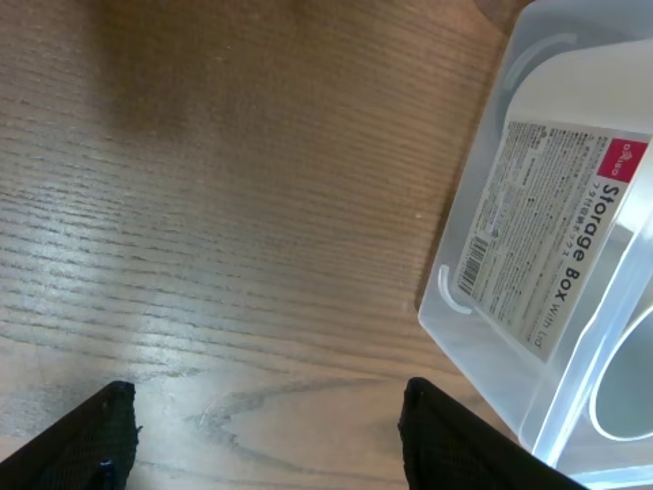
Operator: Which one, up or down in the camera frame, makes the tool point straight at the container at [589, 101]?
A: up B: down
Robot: A: up
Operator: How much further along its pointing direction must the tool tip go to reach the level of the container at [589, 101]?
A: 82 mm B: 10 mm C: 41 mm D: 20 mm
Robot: A: 82 mm
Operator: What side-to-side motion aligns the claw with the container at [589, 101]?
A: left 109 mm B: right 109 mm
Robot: B: right 109 mm
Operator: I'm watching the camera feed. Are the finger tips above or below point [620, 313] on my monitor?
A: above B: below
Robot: B: below
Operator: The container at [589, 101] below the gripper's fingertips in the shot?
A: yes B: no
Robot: B: no
